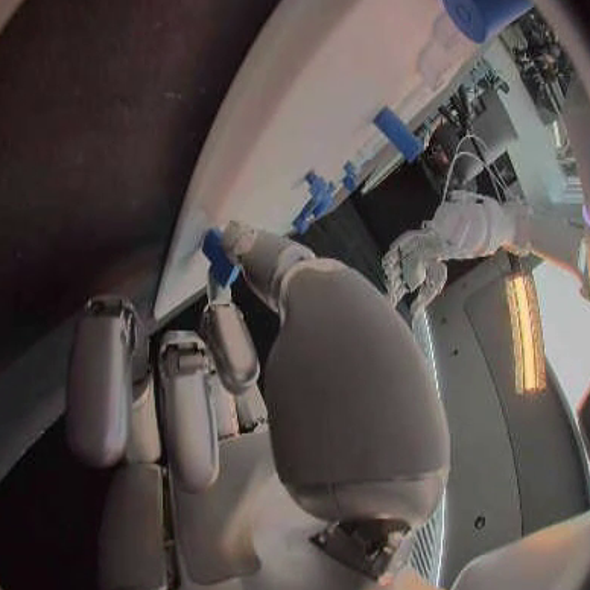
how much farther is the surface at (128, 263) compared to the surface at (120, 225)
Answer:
Roughly 0.021m farther from the camera.
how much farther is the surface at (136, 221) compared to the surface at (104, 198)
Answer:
Roughly 0.022m farther from the camera.
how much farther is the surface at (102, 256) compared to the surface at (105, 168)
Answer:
Roughly 0.023m farther from the camera.
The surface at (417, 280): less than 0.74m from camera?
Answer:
yes
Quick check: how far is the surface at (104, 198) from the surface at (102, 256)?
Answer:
Best guess: 0.029m.
